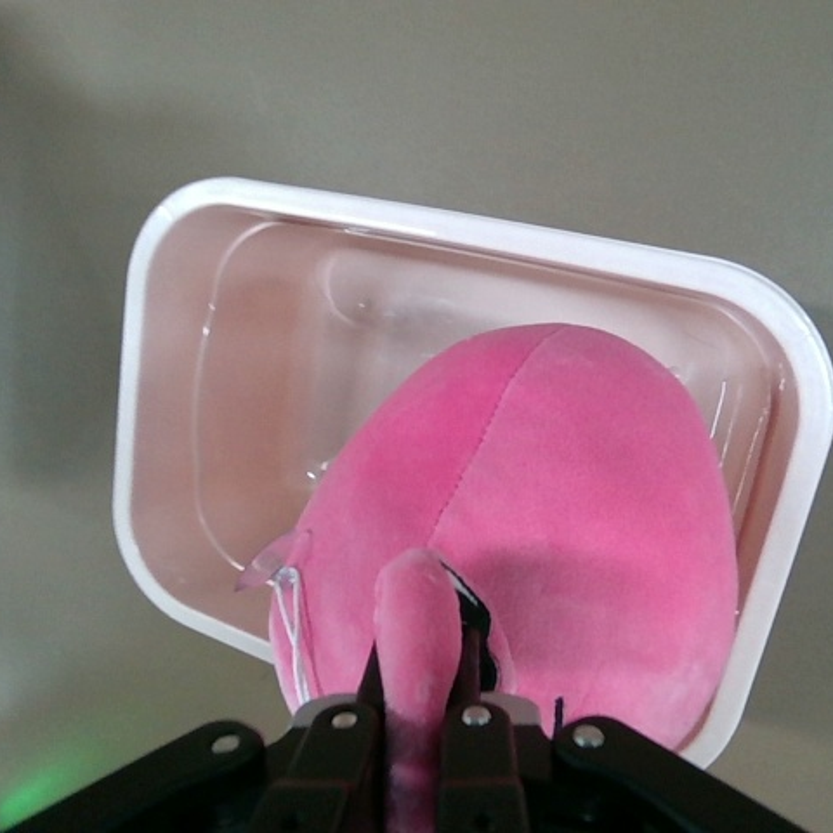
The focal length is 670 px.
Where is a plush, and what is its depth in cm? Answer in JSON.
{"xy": [542, 460], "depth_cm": 18.9}
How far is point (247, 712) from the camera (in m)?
0.55
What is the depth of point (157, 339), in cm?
34.5
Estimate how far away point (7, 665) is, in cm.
64.4
